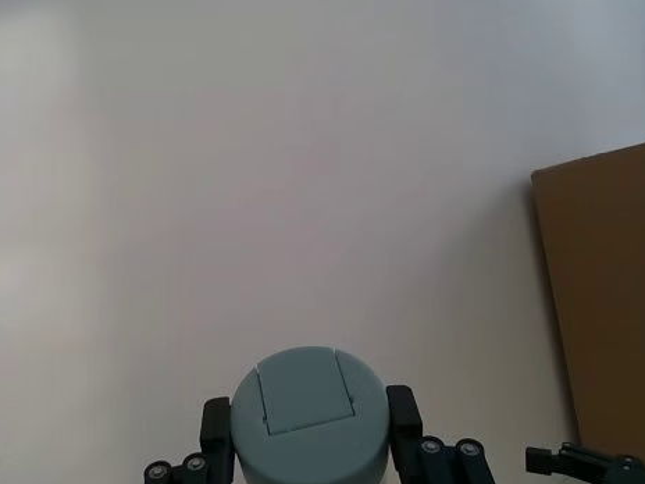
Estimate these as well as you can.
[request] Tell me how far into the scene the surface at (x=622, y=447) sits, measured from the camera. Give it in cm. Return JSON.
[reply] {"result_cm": 86.5}
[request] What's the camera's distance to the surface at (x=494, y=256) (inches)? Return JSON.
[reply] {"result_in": 34.1}
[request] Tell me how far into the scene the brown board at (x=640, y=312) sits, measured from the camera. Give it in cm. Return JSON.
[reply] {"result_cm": 82.5}
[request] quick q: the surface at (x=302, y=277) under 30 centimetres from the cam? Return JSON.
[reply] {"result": false}
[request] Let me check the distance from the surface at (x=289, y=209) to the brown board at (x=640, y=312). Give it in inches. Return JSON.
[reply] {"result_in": 21.8}
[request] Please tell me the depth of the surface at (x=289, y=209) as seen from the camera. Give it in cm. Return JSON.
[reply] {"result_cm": 63.0}
